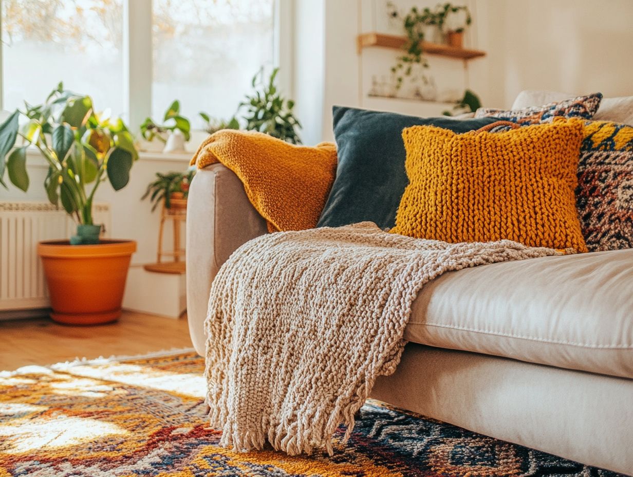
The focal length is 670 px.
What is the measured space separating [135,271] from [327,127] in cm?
129

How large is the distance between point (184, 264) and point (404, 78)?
68.7 inches

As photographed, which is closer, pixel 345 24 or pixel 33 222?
pixel 33 222

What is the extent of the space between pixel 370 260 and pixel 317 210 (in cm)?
52

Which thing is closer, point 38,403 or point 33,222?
point 38,403

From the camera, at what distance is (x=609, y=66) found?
139 inches

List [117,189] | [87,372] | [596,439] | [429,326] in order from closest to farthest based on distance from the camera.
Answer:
[596,439] < [429,326] < [87,372] < [117,189]

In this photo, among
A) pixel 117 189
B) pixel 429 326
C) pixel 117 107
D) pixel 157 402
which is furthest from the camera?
pixel 117 107

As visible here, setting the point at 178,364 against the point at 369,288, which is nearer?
the point at 369,288

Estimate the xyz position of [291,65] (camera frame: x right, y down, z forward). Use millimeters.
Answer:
(-148, -1008, 3883)

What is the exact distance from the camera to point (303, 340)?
4.13 feet

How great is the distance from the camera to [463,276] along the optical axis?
1.12 m

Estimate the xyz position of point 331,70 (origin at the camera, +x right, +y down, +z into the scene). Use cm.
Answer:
(8, -93, 367)

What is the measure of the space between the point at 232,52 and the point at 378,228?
2.44 meters

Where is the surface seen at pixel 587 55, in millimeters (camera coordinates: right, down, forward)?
(1478, -1001, 3641)

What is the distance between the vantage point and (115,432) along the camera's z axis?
1.45 m

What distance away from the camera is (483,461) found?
1.29 metres

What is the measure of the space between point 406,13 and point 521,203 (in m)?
2.79

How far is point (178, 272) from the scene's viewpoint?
2973 mm

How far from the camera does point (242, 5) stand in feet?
12.3

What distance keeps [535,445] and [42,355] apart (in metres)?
1.76

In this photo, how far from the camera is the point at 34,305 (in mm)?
2953

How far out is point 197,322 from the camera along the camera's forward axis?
157 centimetres
